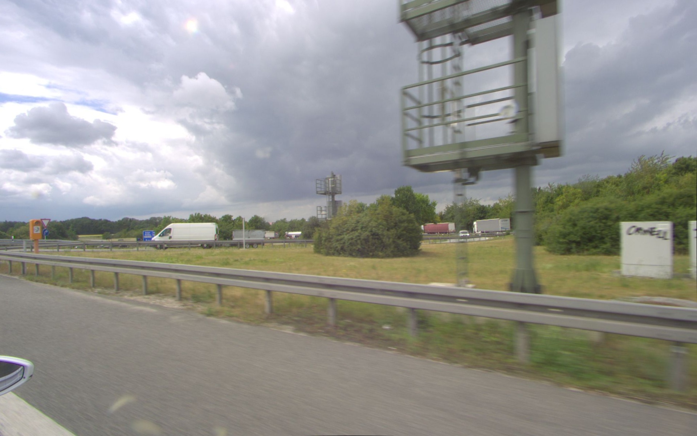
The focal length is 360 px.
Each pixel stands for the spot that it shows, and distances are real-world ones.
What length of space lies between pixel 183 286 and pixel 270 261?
7.53 m

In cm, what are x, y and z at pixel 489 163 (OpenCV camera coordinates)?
(229, -96, 582)

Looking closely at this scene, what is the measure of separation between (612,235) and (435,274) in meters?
14.7

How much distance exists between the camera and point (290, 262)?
53.1ft

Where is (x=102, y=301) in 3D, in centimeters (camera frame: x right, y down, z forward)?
(-513, 153, 743)

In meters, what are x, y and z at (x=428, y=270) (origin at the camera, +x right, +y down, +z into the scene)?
(3.04, 1.68, 13.56)

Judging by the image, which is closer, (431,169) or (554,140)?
(554,140)

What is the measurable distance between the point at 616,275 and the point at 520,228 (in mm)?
9121

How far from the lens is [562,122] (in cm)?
482

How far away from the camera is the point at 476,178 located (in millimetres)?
6660

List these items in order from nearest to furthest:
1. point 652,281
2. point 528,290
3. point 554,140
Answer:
point 554,140 → point 528,290 → point 652,281

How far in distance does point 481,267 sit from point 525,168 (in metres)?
10.5

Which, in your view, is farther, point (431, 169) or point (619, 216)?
point (619, 216)

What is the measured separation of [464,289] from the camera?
21.9ft

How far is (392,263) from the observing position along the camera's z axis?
16494 millimetres

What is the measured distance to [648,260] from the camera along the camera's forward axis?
11901mm

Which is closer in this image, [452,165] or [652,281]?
[452,165]

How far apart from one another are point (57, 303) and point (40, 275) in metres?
5.65

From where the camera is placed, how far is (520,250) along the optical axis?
5.50 meters

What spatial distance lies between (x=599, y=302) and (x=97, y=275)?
546 inches

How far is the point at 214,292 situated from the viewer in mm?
8341

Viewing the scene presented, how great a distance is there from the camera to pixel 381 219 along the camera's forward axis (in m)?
22.9

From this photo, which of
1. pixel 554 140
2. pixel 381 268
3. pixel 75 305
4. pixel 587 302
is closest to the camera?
pixel 554 140
